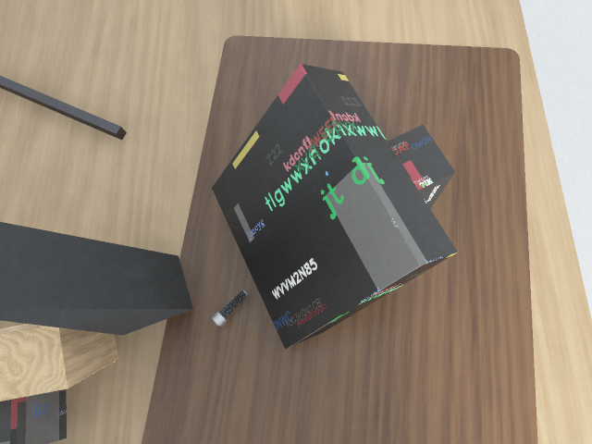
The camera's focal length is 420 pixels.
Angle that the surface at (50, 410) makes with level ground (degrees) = 90
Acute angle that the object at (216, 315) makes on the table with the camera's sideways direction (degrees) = 46
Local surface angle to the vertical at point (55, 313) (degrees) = 0
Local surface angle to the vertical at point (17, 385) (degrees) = 76
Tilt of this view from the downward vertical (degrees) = 19
